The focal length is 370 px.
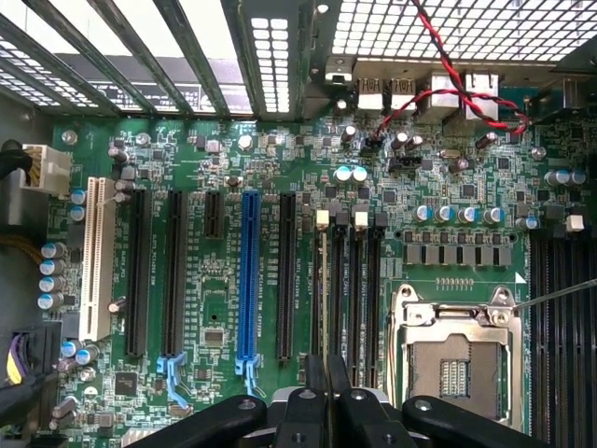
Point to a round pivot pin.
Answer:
(247, 406)

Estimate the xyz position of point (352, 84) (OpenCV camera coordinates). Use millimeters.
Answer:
(30, -79, 201)

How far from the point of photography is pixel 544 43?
16.2 cm

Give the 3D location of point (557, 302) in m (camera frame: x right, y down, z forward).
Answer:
(0.146, 0.042, 0.205)

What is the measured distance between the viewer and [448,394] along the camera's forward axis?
0.203m

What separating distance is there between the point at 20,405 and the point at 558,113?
0.291m

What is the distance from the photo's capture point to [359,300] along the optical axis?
206 millimetres

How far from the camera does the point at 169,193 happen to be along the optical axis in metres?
0.200

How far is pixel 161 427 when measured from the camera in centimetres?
19.9

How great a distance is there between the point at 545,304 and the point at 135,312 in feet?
0.745

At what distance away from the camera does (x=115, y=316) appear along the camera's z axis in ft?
0.664

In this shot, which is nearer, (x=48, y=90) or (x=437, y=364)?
(x=48, y=90)

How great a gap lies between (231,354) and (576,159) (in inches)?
9.05

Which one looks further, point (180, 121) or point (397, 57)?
point (180, 121)

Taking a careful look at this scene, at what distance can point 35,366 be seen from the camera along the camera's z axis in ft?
0.597

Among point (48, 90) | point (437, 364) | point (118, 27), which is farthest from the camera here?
point (437, 364)

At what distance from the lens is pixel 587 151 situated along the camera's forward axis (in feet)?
0.705

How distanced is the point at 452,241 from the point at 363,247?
0.172 feet
